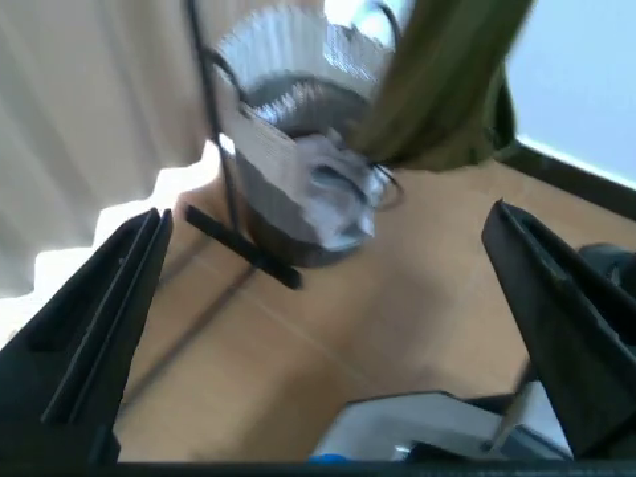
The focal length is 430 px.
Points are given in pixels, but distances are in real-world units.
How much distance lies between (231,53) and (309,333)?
0.62 meters

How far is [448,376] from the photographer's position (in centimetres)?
93.1

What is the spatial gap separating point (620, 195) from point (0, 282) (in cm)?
152.8

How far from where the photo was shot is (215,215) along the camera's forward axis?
1.11 metres

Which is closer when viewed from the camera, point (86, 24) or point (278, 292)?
point (86, 24)

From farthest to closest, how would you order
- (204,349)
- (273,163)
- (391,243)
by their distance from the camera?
(391,243)
(204,349)
(273,163)

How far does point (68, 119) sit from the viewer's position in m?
0.82

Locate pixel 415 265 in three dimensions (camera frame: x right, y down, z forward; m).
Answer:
(0.241, 0.067, 1.082)

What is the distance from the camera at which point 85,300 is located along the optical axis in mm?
148

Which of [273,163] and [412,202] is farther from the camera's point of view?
[412,202]

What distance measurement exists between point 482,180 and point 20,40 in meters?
1.15

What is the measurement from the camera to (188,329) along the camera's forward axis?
93.0cm

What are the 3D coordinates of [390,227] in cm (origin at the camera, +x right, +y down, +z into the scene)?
(18.9, -3.0, 114.5)

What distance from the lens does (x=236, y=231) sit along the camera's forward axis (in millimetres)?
1073

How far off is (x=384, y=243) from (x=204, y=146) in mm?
559

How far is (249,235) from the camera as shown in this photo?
106.3cm

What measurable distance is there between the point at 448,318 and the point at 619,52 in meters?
0.74

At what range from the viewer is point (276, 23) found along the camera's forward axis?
0.95 metres

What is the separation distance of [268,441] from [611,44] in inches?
46.11

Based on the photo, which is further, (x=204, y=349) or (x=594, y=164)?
(x=594, y=164)

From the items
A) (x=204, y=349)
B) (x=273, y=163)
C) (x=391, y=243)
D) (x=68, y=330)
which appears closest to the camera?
(x=68, y=330)

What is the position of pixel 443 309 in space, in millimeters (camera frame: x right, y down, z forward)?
(292, 166, 1021)

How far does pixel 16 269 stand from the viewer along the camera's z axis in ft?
2.85
